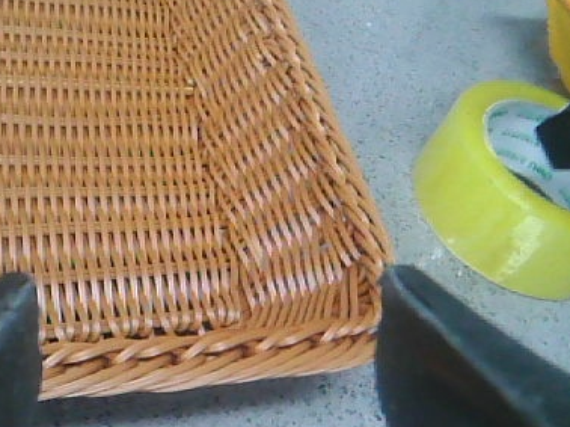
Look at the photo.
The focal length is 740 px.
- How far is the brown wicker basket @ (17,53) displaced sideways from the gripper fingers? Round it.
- The sideways correction needed to align the end effector with the brown wicker basket @ (17,53) is 9 centimetres left.
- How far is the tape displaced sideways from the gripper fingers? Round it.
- The sideways correction needed to align the end effector with the tape is 16 centimetres right.
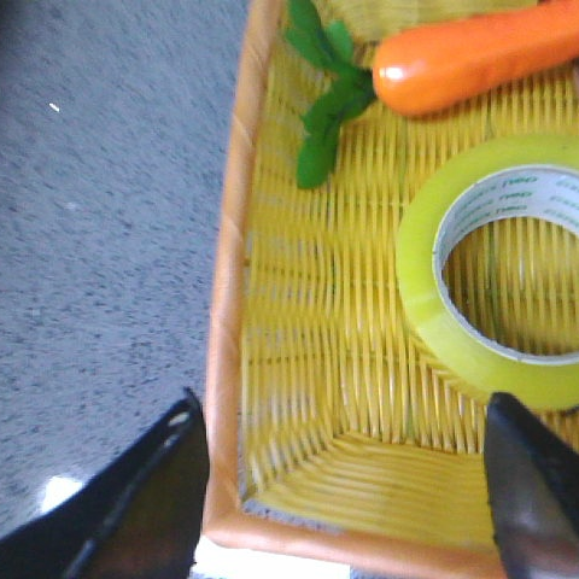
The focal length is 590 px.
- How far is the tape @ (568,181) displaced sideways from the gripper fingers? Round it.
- The sideways correction needed to align the end effector with the tape @ (568,181) is 10 centimetres right.
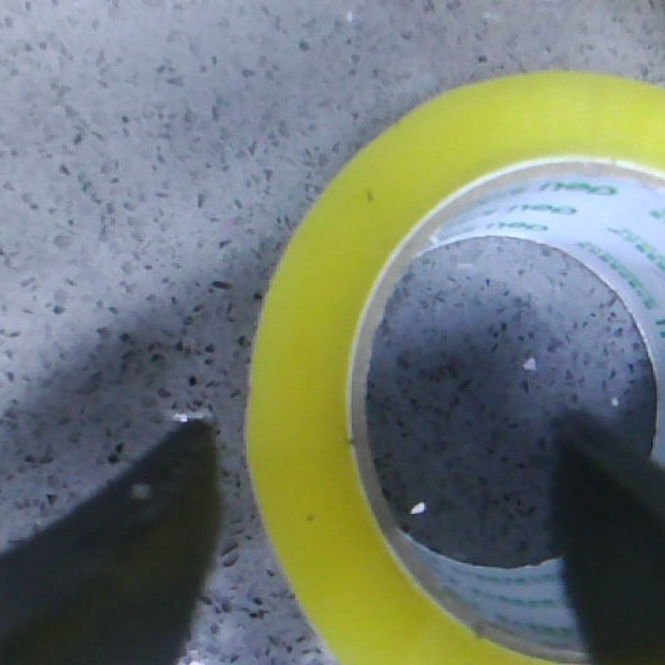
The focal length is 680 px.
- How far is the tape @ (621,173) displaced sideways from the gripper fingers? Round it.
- The sideways correction needed to align the end effector with the tape @ (621,173) is 4 centimetres right.
